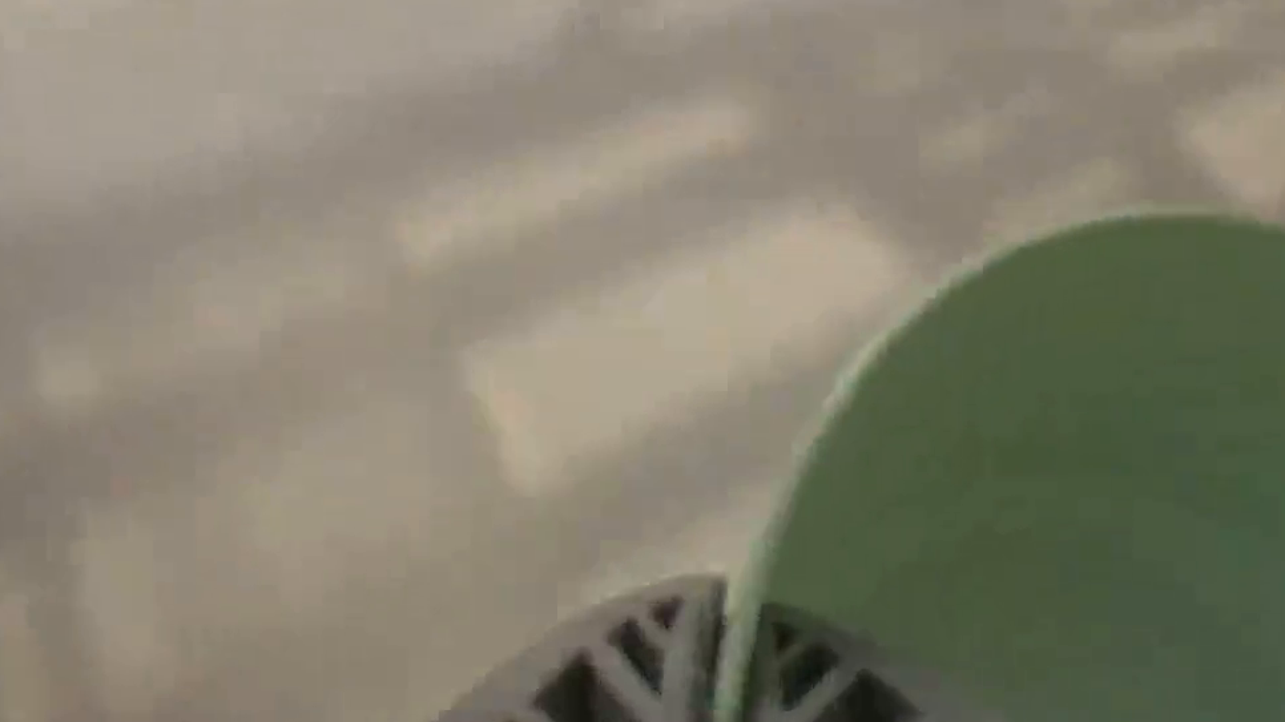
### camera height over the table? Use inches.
5.8 in

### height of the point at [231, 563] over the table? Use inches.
0.0 in

